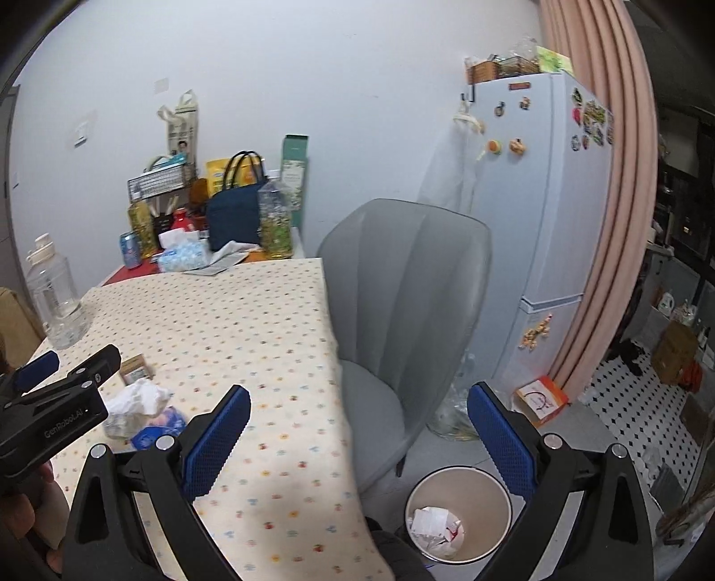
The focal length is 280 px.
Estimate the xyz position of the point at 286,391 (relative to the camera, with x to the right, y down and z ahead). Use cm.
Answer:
(-8.6, 10.2, 31.3)

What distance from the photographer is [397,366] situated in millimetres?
685

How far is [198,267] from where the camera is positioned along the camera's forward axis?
2.030ft

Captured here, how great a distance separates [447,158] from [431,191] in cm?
17.1

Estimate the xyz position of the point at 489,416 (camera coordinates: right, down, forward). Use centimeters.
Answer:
(4.8, 4.0, 8.6)

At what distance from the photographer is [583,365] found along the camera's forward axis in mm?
954

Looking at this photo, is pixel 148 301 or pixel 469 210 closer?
pixel 148 301

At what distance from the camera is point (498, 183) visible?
884 millimetres

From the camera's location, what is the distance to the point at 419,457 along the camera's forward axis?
3.084 ft

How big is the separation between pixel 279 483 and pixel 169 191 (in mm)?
996

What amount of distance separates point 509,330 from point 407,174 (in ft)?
2.538

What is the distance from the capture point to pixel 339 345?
2.598 feet

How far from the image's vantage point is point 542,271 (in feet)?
2.537

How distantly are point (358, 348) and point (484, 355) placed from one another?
66.3cm

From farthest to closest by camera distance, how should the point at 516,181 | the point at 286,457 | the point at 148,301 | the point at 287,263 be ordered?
1. the point at 516,181
2. the point at 287,263
3. the point at 148,301
4. the point at 286,457

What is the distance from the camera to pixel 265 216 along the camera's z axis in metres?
0.639

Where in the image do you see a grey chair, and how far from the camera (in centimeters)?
(402, 313), 65.7 centimeters

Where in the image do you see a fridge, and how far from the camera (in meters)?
[541,215], 0.729 meters

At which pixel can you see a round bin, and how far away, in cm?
(458, 485), 53.6 cm

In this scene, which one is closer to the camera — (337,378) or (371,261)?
(337,378)
